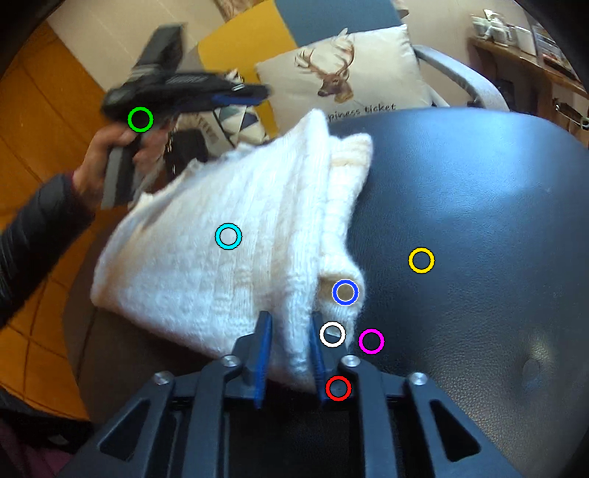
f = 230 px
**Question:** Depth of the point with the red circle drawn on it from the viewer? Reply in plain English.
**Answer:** About 6.7 centimeters from the camera.

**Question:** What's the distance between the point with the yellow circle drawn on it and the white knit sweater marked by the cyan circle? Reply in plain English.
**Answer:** That's roughly 14.4 centimeters.

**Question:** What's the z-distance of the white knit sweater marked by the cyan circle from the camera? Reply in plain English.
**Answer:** Roughly 17.5 centimeters from the viewpoint.

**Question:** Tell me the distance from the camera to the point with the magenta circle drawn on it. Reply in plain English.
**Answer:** The depth is 12.1 centimeters.

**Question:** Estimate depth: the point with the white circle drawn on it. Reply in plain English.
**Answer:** Close to 12.2 centimeters.

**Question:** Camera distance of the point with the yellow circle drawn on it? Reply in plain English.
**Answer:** Estimated at 13.3 centimeters.

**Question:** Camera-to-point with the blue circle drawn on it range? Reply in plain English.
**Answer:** Depth: 12.8 centimeters.

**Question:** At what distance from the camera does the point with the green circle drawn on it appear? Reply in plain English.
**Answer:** Looks like 15.9 centimeters.

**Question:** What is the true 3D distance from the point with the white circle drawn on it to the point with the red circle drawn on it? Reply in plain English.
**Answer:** ~5.5 centimeters

